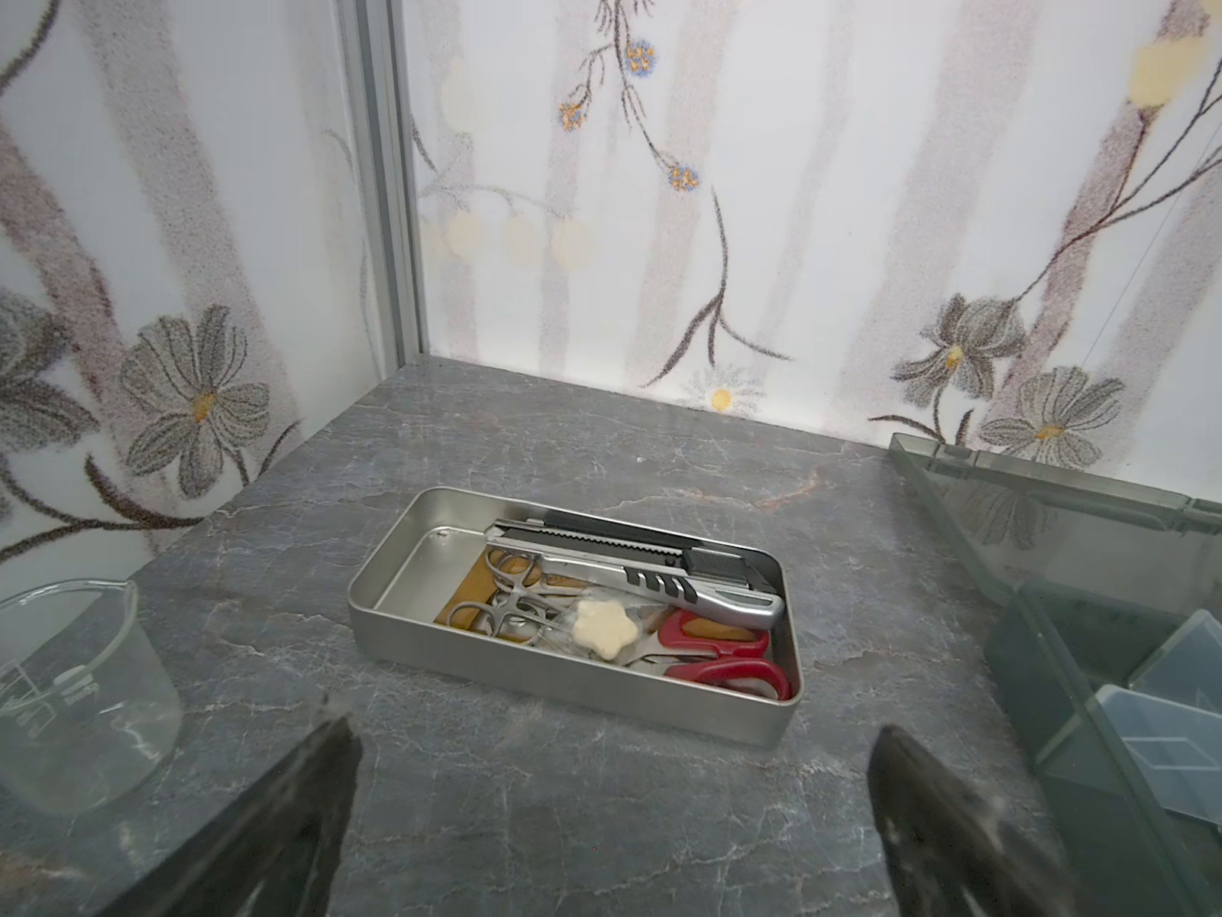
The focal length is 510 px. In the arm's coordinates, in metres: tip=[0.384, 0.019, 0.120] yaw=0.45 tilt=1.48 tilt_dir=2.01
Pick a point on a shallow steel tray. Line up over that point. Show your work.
Shallow steel tray: pixel (560, 691)
Where the gripper would land: below the image
Offset right in the image ~ -0.009 m
Offset up in the image ~ 0.079 m
Image right, in the arm's axes = (cos(yaw), sin(yaw)) = (cos(0.45), sin(0.45)) = (0.900, 0.435)
Image up, in the arm's axes = (-sin(yaw), cos(yaw)) = (-0.435, 0.900)
Move = offset right * image right + offset up * image up = -0.009 * (0.900, 0.435) + 0.079 * (-0.435, 0.900) = (-0.042, 0.067) m
Target = tip + move = (0.384, 0.019) + (-0.042, 0.067) = (0.342, 0.086) m
Distance to move = sqrt((-0.042)**2 + 0.067**2) = 0.079 m
Already lined up (within 0.02 m)? 0.079 >= 0.02, so no
